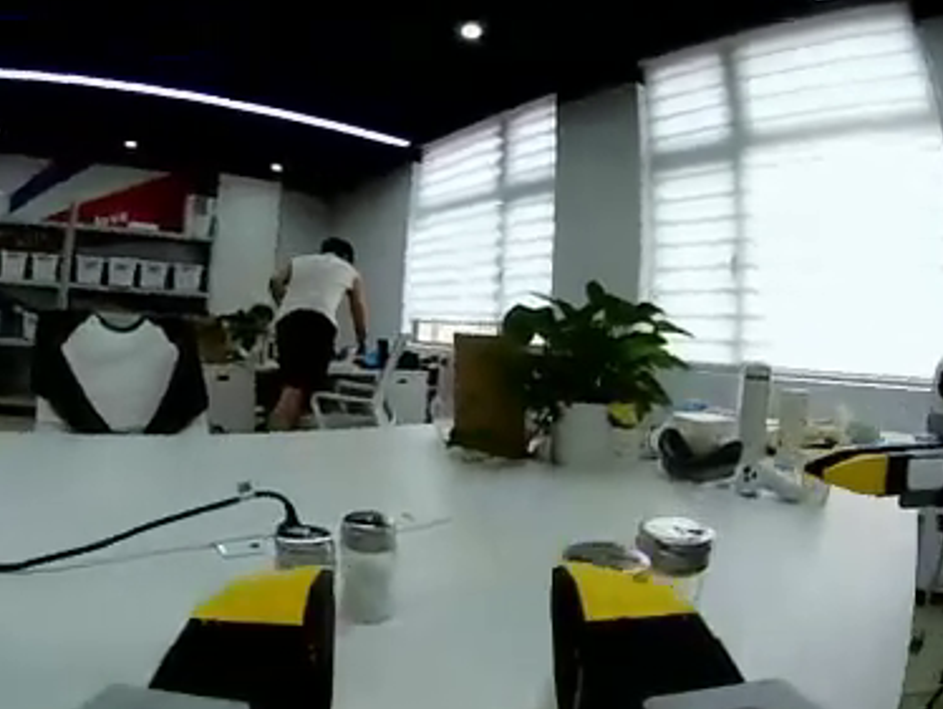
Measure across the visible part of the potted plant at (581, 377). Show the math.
Real size ~ 30.4 cm
Endpoints: (522, 397), (668, 350)
Size in the image = sqrt((668 - 522)**2 + (397 - 350)**2) = 153 px
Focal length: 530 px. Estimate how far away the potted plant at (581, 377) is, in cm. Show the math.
Distance from the camera = focal length * real size / size in the image = 530 * 30.4 / 153 = 105.3 cm
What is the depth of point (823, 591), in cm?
40.0
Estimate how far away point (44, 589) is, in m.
0.321
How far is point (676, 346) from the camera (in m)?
2.539
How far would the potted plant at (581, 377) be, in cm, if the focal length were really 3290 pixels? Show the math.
Distance from the camera = focal length * real size / size in the image = 3290 * 30.4 / 153 = 653.7 cm
